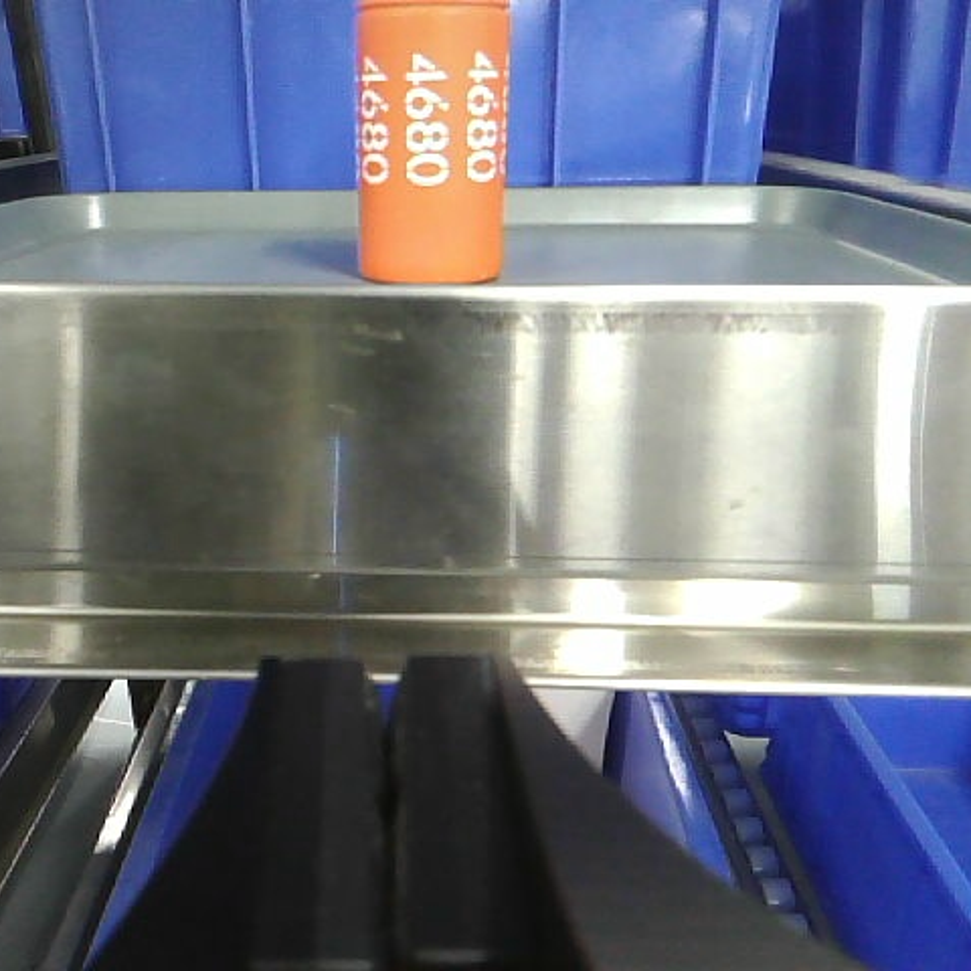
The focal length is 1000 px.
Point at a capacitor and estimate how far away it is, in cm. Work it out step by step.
Position in the image: (427, 142)
Edges: (359, 141), (504, 141)
Size in the image = 504 - 359 = 145 px
True size ≈ 4.4 cm
Distance from the camera = focal length × true size / size in the image = 1000 × 4.4 / 145 = 30.3 cm
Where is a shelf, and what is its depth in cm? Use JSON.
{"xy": [332, 433], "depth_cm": 22.6}
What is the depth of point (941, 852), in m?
0.627
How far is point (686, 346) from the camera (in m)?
0.214
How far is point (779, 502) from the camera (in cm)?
22.6
